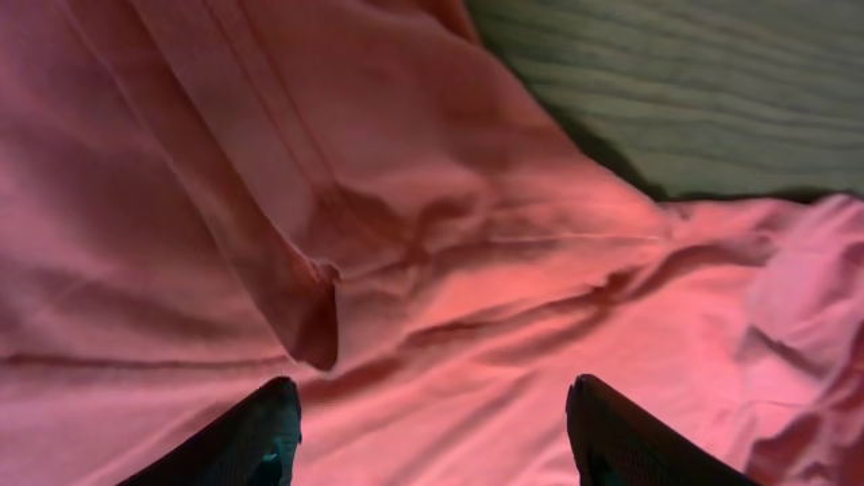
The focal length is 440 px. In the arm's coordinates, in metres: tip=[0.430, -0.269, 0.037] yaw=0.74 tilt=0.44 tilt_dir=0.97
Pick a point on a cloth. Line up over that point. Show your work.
Cloth: pixel (307, 207)
Going straight down, the gripper lands at: (386, 331)
Offset right in the picture ≈ -0.016 m
Offset up in the picture ≈ 0.035 m
Picture right, in the arm's axes = (cos(yaw), sin(yaw)) = (cos(0.74), sin(0.74)) = (0.738, 0.674)
Picture up, in the arm's axes = (-sin(yaw), cos(yaw)) = (-0.674, 0.738)
Move = offset right × picture right + offset up × picture up = -0.016 × (0.738, 0.674) + 0.035 × (-0.674, 0.738) = (-0.035, 0.015) m
New position = tip + move = (0.430, -0.269) + (-0.035, 0.015) = (0.395, -0.254) m
Length of the move = √((-0.035)² + 0.015²) = 0.038 m
Lined up already (within 0.02 m)? 0.038 ≥ 0.02, so no
